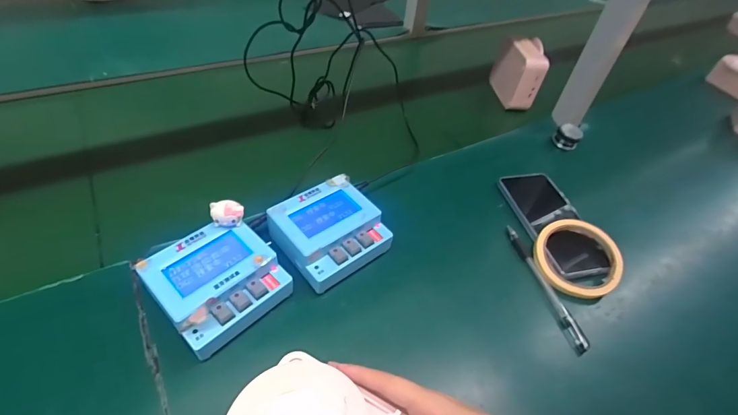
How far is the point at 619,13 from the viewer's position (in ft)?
1.732

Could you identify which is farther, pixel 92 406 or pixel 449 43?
pixel 449 43

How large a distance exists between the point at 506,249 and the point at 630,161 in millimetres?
870

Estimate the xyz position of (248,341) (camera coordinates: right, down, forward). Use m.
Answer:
(-0.112, 0.125, 0.347)

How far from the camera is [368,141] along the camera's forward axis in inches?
23.09

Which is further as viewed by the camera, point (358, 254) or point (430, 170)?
point (430, 170)

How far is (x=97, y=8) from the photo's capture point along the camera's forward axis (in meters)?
0.867

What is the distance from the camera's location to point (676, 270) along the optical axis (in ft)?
1.511

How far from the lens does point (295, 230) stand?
1.233 ft

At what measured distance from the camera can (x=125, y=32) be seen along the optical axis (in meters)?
0.831

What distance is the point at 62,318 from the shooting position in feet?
1.123

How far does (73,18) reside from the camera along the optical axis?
822 millimetres

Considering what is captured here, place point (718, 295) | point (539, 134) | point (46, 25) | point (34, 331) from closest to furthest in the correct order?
point (34, 331) → point (718, 295) → point (539, 134) → point (46, 25)

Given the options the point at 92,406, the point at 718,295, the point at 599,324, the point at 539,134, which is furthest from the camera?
the point at 539,134

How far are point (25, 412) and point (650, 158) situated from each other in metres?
1.264

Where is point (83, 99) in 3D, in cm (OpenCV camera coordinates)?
(-46.2, -17.5, 60.5)

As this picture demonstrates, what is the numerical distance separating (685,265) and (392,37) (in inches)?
28.07

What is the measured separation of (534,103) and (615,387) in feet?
1.581

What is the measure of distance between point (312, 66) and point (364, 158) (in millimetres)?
189

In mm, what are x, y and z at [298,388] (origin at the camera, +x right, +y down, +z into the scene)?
(-52, 134, 277)

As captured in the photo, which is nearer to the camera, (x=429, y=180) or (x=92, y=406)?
(x=92, y=406)

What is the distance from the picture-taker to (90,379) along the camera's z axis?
12.27 inches

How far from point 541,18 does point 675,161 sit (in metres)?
0.494
